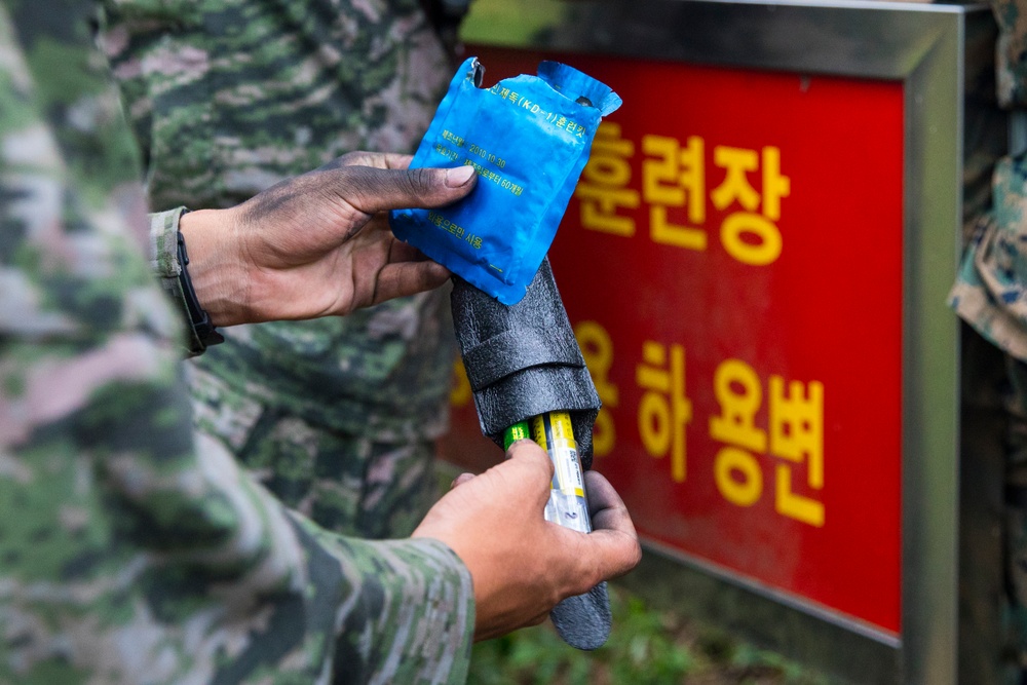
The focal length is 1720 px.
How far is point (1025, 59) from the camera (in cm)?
104.8
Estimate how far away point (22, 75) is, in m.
0.652
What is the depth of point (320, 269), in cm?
102.7
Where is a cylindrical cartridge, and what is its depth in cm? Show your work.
Location: (563, 471)
Opposite edges: (549, 412), (576, 530)
Apparent span = √((576 - 549)² + (530 - 412)²) = 121 px
True span ≈ 6.2 cm
Distance = focal length × true span / apparent span = 1720 × 6.2 / 121 = 88.1 cm
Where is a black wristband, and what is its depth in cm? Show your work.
Location: (193, 303)
Opposite edges: (179, 231), (210, 345)
Apparent span = √((210 - 179)² + (345 - 231)²) = 118 px
True span ≈ 6.9 cm
Distance = focal length × true span / apparent span = 1720 × 6.9 / 118 = 100.6 cm
